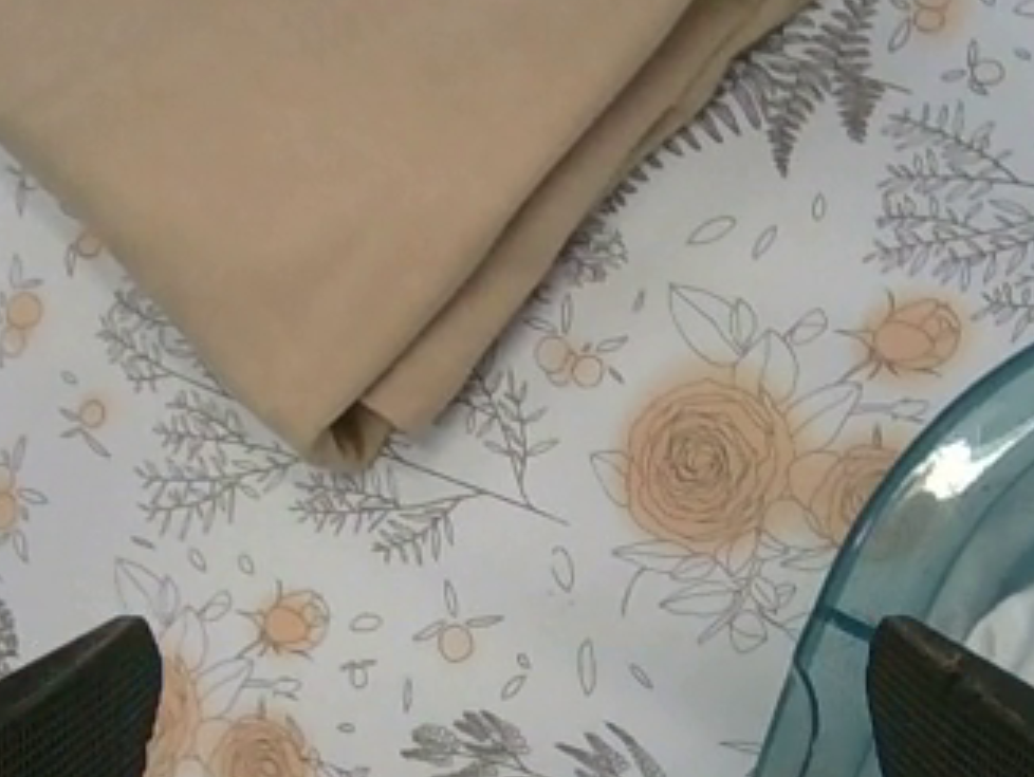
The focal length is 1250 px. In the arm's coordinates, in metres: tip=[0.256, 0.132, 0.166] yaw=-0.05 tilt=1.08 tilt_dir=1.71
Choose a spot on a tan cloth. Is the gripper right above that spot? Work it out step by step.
Tan cloth: at (340, 11)
Spot straight below the gripper: (736, 673)
Error right in the picture ≈ -0.089 m
Error up in the picture ≈ 0.166 m
Picture right, in the arm's axes = (cos(yaw), sin(yaw)) = (cos(-0.05), sin(-0.05)) = (0.999, -0.050)
Picture up, in the arm's axes = (-sin(yaw), cos(yaw)) = (0.050, 0.999)
Move = error right × picture right + error up × picture up = -0.089 × (0.999, -0.050) + 0.166 × (0.050, 0.999) = (-0.081, 0.170) m
New position = tip + move = (0.256, 0.132) + (-0.081, 0.170) = (0.175, 0.302) m
Distance to move = √((-0.081)² + 0.170²) = 0.188 m
Lined up (within 0.02 m)? 0.188 ≥ 0.02, so no
